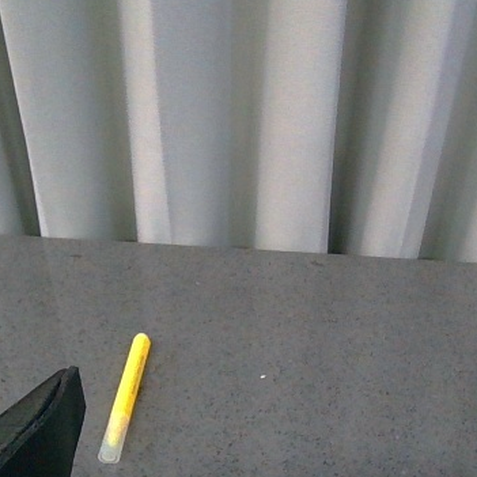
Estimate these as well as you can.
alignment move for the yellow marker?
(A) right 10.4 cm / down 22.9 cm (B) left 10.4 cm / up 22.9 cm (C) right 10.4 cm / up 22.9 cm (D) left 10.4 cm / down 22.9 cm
(D)
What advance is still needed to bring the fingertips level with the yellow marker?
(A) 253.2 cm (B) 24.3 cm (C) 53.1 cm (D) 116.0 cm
(B)
